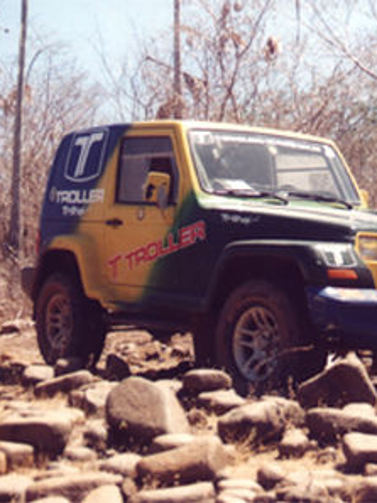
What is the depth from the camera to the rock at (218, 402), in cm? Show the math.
Opposite edges: (199, 405), (245, 399)
True size parallel to the image plane ≈ 28.3 cm
Size in pixels = √((245 - 199)² + (405 - 399)²) = 46 px
Focal length ≈ 890 px
Distance from the camera = focal length × true size / size in pixels = 890 × 28.3 / 46 = 547.5 cm
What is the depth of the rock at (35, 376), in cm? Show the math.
Opposite edges: (21, 380), (52, 368)
True size parallel to the image plane ≈ 25.3 cm
Size in pixels = √((52 - 21)² + (380 - 368)²) = 33 px
Distance from the camera = focal length × true size / size in pixels = 890 × 25.3 / 33 = 682.3 cm
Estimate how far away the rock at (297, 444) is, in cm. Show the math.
Opposite edges: (277, 444), (313, 444)
True size parallel to the image plane ≈ 18.7 cm
Size in pixels = 313 - 277 = 36 px
Distance from the camera = focal length × true size / size in pixels = 890 × 18.7 / 36 = 462.3 cm
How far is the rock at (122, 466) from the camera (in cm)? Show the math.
Opposite edges: (99, 461), (136, 471)
True size parallel to the image plane ≈ 17.8 cm
Size in pixels = √((136 - 99)² + (471 - 461)²) = 38 px
Distance from the camera = focal length × true size / size in pixels = 890 × 17.8 / 38 = 416.9 cm
